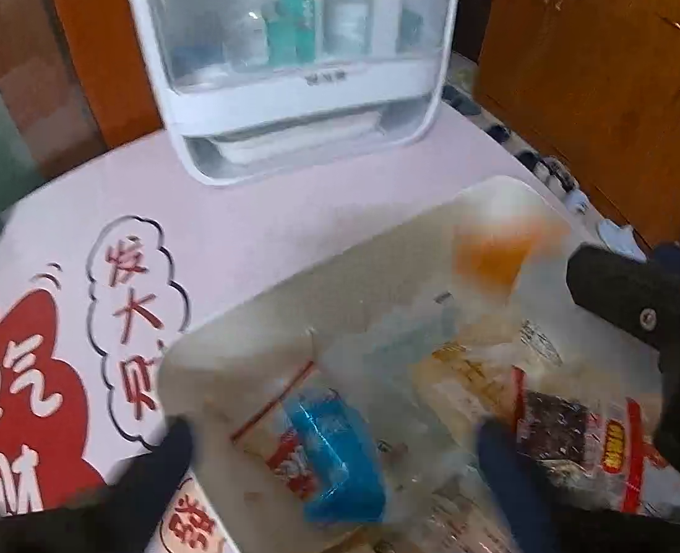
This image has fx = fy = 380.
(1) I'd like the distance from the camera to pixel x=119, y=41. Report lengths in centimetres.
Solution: 30.8 centimetres
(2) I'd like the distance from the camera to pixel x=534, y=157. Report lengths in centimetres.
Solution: 153.5 centimetres
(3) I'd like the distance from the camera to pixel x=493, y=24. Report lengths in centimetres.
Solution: 147.9 centimetres
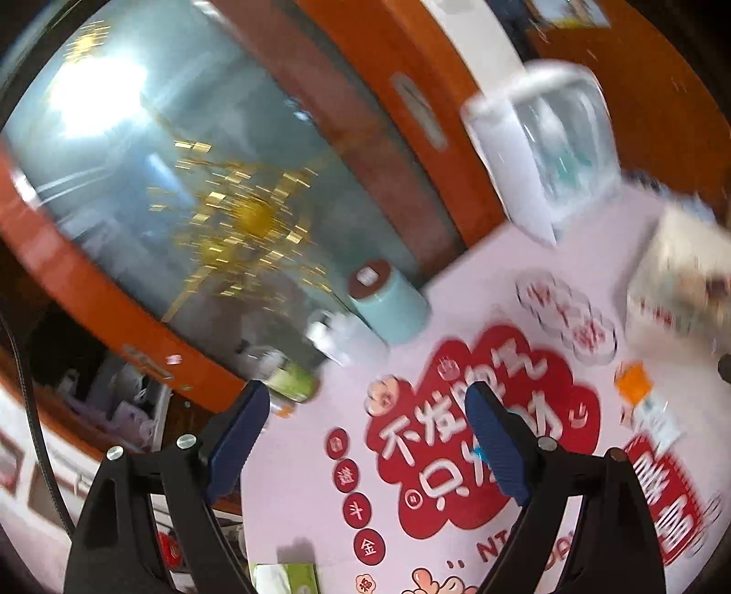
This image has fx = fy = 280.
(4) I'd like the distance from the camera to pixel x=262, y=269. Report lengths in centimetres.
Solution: 49.9 centimetres
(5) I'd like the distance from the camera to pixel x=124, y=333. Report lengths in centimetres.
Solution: 45.5 centimetres
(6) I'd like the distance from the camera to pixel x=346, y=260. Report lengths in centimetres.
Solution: 54.2 centimetres
